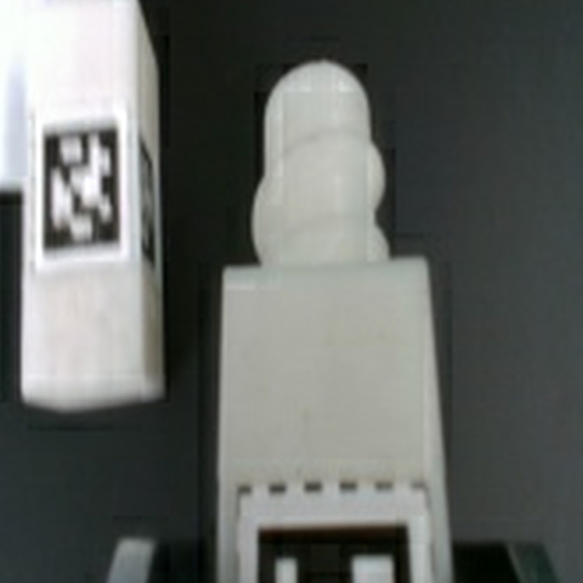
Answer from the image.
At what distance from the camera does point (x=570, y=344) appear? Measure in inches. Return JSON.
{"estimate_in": 7.1}
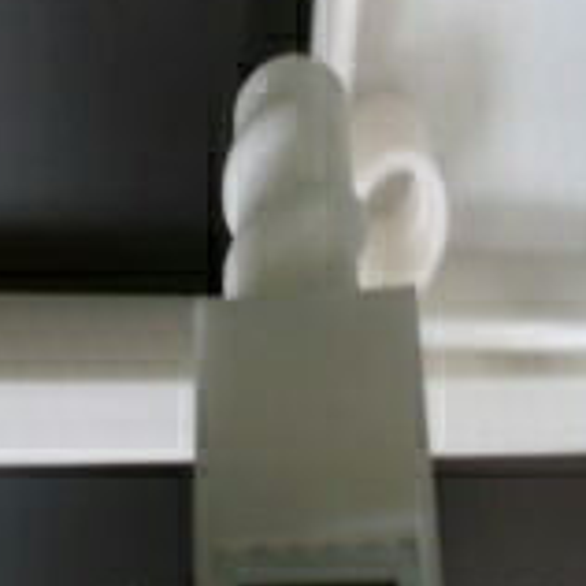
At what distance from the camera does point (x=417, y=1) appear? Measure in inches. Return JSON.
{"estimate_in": 7.5}
